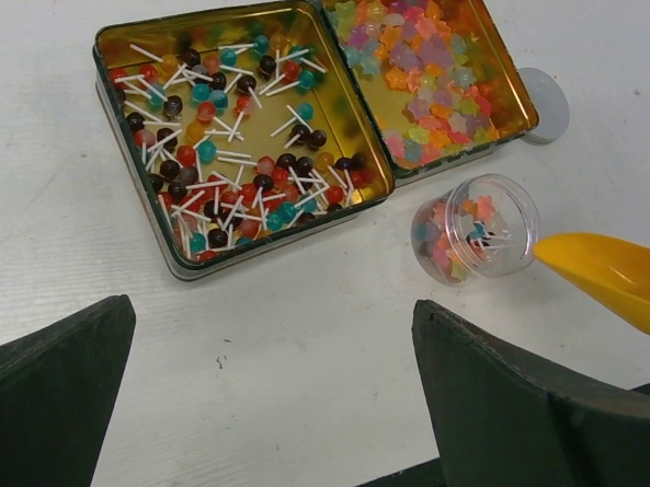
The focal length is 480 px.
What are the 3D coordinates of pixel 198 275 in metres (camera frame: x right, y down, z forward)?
(-0.088, 0.022, 0.323)

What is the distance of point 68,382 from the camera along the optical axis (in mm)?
102

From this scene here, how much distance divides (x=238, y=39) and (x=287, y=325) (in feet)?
0.756

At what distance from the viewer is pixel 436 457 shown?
376mm

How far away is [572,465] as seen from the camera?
0.218ft

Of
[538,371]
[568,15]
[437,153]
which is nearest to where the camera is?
[538,371]

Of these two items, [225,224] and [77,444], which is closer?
[77,444]

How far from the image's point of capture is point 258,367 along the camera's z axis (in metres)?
0.336

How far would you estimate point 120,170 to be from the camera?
330 millimetres

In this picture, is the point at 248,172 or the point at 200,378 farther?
the point at 248,172

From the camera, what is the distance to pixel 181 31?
13.39 inches

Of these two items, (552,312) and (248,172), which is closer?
(248,172)

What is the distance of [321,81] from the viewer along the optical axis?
1.283 ft

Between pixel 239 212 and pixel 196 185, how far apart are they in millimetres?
36

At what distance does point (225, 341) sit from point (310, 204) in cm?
12.3

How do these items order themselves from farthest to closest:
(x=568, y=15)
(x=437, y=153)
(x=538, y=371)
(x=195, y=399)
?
(x=568, y=15), (x=437, y=153), (x=195, y=399), (x=538, y=371)

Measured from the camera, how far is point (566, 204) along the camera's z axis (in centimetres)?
50.4

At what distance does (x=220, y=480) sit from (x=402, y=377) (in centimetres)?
15.9

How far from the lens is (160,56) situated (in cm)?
34.7

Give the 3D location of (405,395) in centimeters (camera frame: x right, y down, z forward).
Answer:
(6.2, 12.1, 37.8)

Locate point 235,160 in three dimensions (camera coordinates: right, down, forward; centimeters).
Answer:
(-6.9, -6.3, 35.7)

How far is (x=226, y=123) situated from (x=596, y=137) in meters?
0.422

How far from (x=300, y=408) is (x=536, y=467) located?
0.931 feet
